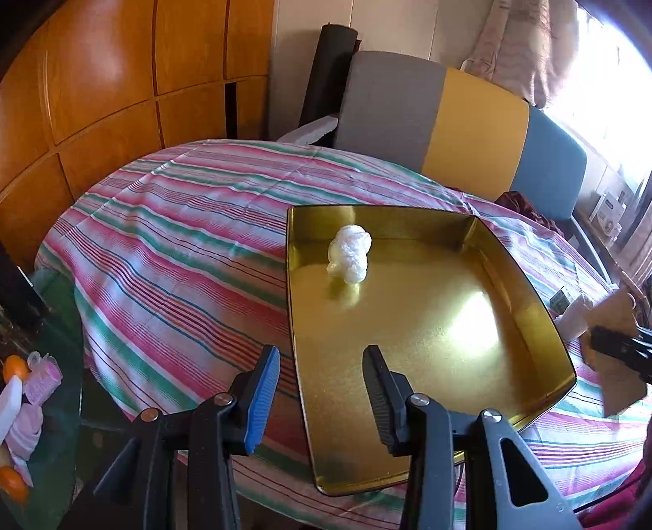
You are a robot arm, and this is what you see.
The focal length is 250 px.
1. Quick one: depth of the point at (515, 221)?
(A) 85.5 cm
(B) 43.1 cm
(B) 43.1 cm
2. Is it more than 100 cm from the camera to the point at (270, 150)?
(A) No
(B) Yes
(A) No
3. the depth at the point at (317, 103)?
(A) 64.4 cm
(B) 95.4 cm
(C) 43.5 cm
(B) 95.4 cm
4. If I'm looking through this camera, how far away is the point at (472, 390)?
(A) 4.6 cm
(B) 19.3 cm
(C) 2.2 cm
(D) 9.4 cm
(B) 19.3 cm
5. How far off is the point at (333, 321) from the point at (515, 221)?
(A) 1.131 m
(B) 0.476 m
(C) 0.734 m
(B) 0.476 m
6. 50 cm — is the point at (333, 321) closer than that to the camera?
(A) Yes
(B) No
(A) Yes
